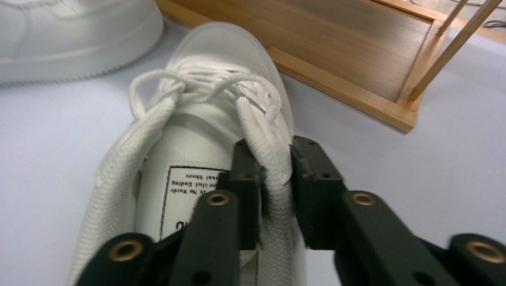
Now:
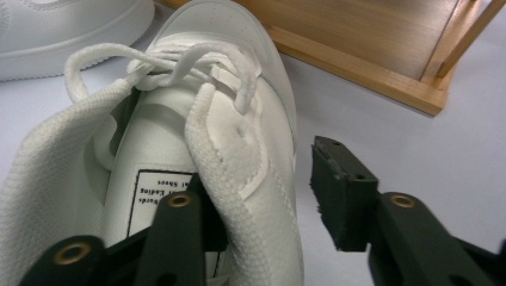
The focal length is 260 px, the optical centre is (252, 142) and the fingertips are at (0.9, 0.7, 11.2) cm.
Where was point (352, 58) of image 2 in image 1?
[339, 80]
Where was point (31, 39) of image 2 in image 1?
[49, 47]
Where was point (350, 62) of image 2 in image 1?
[337, 83]
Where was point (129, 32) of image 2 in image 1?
[140, 45]
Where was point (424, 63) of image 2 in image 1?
[399, 87]
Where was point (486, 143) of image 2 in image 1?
[446, 158]
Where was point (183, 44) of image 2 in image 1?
[204, 66]
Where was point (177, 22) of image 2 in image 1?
[192, 43]
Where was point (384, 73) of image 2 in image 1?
[366, 94]
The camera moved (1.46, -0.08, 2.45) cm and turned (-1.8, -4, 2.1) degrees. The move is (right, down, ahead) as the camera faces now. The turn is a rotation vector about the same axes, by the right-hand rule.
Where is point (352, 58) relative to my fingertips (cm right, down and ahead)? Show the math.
In image 1: (339, 80)
Lens distortion: small
With the camera's turn undone = (339, 80) rotated by (1.8, 4, -2.1) degrees = (358, 66)
Shift in y = 66 − 58 = 8 px, too small to triangulate
Estimated depth ≈ 22.2 cm
Right of the camera = (x − centre x) × depth ÷ focal length = (352 − 252) × 22.2 ÷ 260 = 8.5 cm
Down from the camera = (y − centre y) × depth ÷ focal length = (58 − 142) × 22.2 ÷ 260 = -7.2 cm
Offset = (right, down, depth) − fingertips = (8.5, -7.2, 22.2) − (0.9, 0.7, 11.2) = (7.6, -7.9, 11.0) cm
Is that point where the fingertips would close? no
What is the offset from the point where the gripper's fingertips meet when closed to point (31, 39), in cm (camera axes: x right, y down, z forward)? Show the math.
In image 1: (49, 47)
Lens distortion: small
With the camera's turn undone = (49, 47) rotated by (1.8, 4, -2.1) degrees = (71, 50)
Shift in x = 71 − 31 = 40 px
Pixels from centre = 71 − 252 = -181 px
Depth = (focal length × move right − pixels from centre × move ahead) ÷ shift = (260 × 1.46 − (-181) × 2.45) ÷ 40 = (379.6 − (-443.45)) ÷ 40 = 823.05 ÷ 40 = 20.6 cm
Right of the camera = (x − centre x) × depth ÷ focal length = (31 − 252) × 20.6 ÷ 260 = -17.5 cm
Down from the camera = (y − centre y) × depth ÷ focal length = (39 − 142) × 20.6 ÷ 260 = -8.2 cm
Offset = (right, down, depth) − fingertips = (-17.5, -8.2, 20.6) − (0.9, 0.7, 11.2) = (-18.4, -8.9, 9.4) cm
Is that point where the fingertips would close? no
